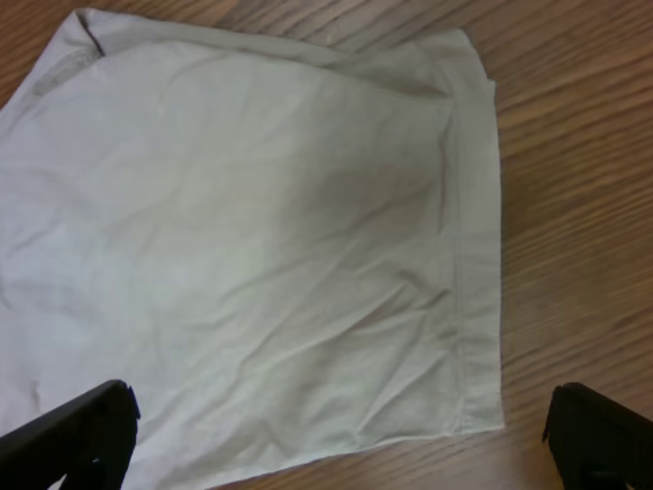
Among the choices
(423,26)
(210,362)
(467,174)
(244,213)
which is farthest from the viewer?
(210,362)

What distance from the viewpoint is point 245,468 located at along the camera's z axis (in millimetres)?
359

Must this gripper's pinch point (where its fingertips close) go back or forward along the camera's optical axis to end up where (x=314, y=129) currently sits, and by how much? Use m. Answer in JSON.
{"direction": "forward", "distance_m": 0.179}

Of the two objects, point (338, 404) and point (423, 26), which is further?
point (338, 404)

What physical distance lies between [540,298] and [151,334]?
27.7cm

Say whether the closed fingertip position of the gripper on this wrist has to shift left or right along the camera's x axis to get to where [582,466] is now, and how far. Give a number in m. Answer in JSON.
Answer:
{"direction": "right", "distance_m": 0.045}

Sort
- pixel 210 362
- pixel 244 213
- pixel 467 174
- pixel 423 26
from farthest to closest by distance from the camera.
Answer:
pixel 210 362, pixel 244 213, pixel 467 174, pixel 423 26

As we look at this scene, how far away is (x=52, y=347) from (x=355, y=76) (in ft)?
0.984

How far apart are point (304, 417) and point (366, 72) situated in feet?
0.821

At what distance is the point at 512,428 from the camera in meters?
0.324

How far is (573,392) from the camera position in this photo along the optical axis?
8.5 cm

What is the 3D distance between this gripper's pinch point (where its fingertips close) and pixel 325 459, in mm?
289

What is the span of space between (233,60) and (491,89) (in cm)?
15.5

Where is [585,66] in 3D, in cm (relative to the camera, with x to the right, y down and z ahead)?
(14.9, -10.3, 24.7)

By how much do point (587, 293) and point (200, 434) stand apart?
0.305 metres

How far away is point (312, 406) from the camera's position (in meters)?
0.335

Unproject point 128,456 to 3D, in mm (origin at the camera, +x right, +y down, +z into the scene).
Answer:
(-41, 44, 92)

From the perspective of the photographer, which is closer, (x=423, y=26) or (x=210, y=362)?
(x=423, y=26)

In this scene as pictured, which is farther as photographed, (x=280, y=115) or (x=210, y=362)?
(x=210, y=362)

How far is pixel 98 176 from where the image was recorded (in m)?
0.298

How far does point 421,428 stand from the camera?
0.331 metres

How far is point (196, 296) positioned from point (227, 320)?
0.028 m

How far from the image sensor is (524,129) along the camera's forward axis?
26.1 centimetres

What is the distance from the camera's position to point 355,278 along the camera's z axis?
0.301m

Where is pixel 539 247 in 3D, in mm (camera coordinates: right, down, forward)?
(138, 1, 281)

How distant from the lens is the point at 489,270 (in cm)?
28.7

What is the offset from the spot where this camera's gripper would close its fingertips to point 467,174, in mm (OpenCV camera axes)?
(85, -78, 177)
